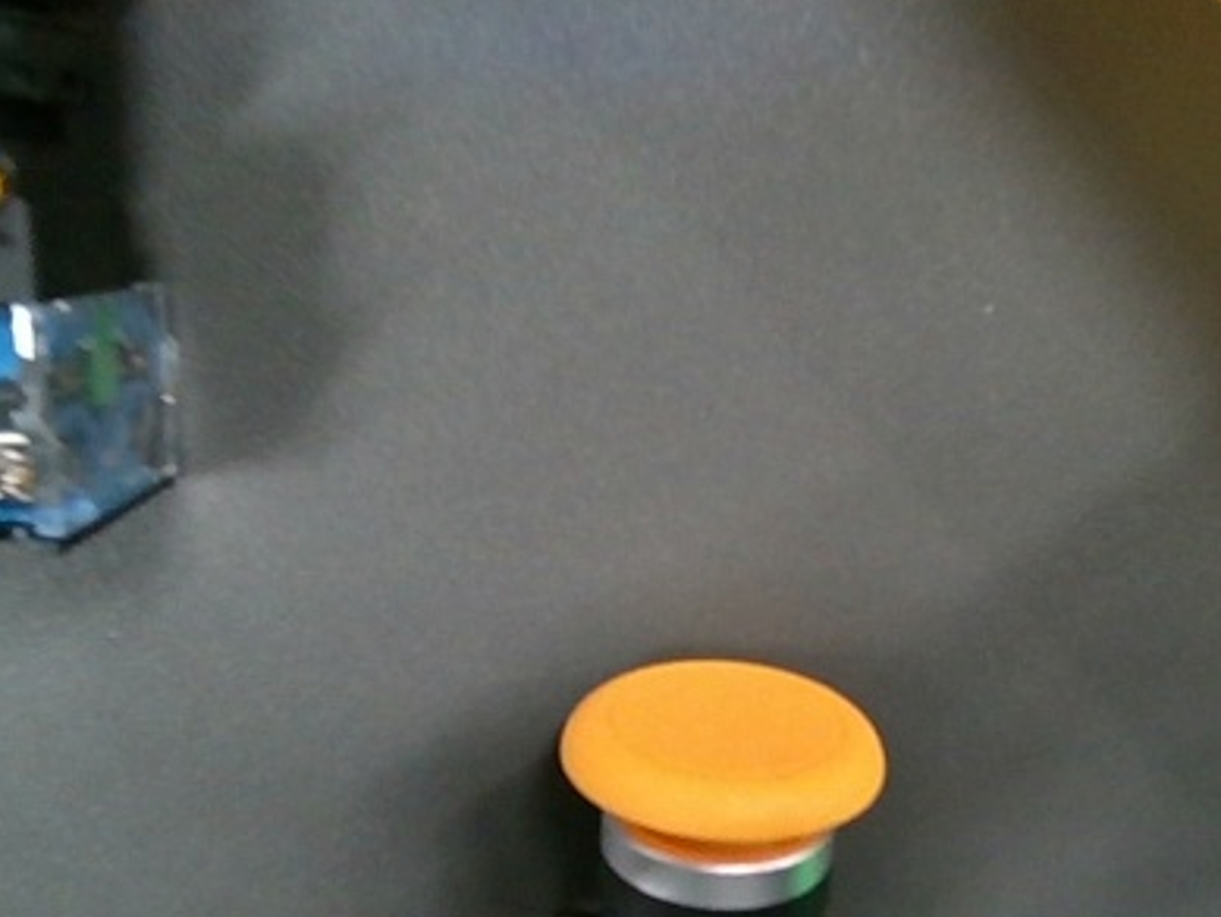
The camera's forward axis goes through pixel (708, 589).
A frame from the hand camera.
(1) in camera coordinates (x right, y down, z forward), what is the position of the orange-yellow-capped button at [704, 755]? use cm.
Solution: [0.0, 2.0, 14.3]
